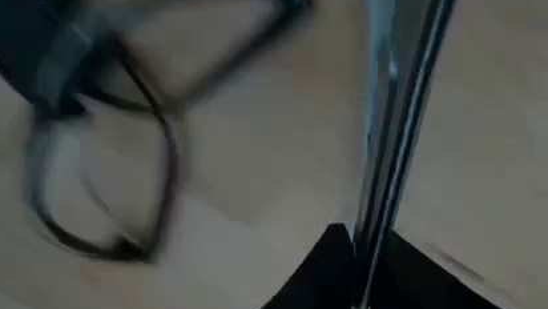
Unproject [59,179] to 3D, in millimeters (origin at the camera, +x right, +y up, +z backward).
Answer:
(-97, -11, -207)

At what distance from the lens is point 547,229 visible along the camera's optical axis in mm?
162

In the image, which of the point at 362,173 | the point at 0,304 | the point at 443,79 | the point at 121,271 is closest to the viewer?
the point at 443,79

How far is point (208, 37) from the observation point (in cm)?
16.4

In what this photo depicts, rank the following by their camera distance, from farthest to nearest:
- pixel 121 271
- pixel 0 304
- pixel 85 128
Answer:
1. pixel 0 304
2. pixel 121 271
3. pixel 85 128

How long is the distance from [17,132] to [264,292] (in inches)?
5.15

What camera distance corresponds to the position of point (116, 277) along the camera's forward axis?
224mm

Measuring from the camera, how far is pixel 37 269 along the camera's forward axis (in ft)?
0.770

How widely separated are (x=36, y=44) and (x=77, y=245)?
0.100m

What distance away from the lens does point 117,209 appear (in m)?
0.206

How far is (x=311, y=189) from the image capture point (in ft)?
0.587

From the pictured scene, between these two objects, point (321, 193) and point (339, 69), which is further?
point (321, 193)

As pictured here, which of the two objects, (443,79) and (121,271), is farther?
(121,271)

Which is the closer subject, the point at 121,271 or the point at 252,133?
the point at 252,133

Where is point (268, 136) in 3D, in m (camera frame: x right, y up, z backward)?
(-0.002, 0.007, -0.174)

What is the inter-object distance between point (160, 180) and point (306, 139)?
0.068 metres

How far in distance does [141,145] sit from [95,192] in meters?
0.037

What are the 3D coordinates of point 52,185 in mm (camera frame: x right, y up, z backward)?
(-101, -15, -209)

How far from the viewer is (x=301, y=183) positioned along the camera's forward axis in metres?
0.179

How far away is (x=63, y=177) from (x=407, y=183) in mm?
153

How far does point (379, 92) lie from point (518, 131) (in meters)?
0.052

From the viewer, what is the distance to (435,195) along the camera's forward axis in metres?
0.167

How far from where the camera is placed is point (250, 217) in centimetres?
19.1
